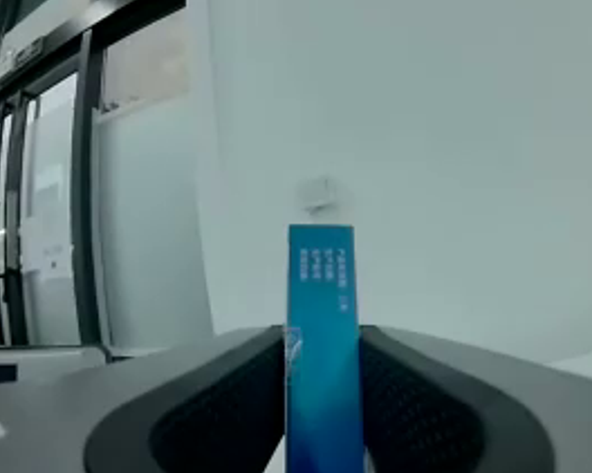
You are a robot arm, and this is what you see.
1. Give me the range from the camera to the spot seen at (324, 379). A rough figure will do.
4 inches
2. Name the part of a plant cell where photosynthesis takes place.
Photosynthesis takes place in the chloroplasts.
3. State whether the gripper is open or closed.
Closed around an object
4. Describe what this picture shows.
A gripper with dark fingers holds a long blue box in front of a pale wall, with dark-framed glass panels on the left.
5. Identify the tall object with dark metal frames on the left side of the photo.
It looks like a set of glass doors or windows with dark frames.
